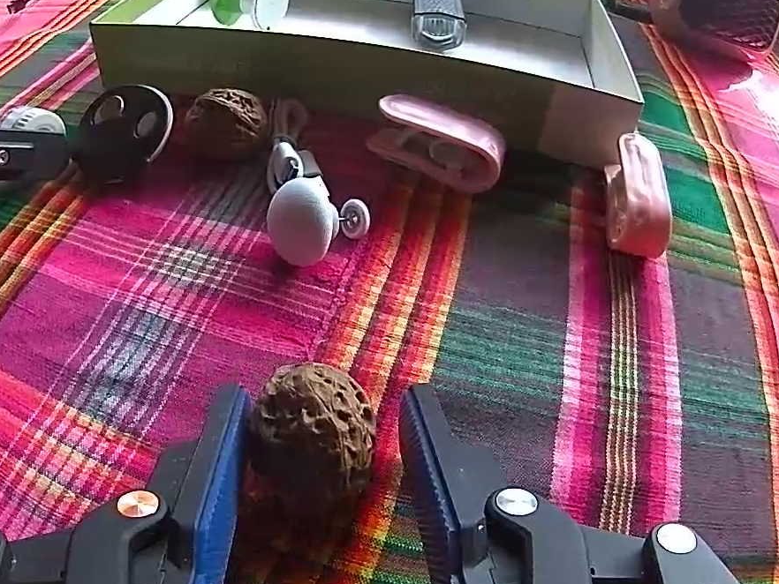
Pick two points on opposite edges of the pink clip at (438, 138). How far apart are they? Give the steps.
Physical size ≈ 2.5 cm
Edge pixels: (426, 175), (449, 109)
Apparent size = sqrt((449 - 426)^2 + (175 - 109)^2) = 70 px
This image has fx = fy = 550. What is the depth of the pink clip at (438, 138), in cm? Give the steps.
Distance from the camera = focal length * physical size / apparent size = 550 * 2.5 / 70 = 19.6 cm
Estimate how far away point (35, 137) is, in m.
0.17
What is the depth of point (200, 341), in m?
0.15
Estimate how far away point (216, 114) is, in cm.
18.9
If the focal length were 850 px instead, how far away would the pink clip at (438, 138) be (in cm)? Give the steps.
Distance from the camera = focal length * physical size / apparent size = 850 * 2.5 / 70 = 30.4 cm
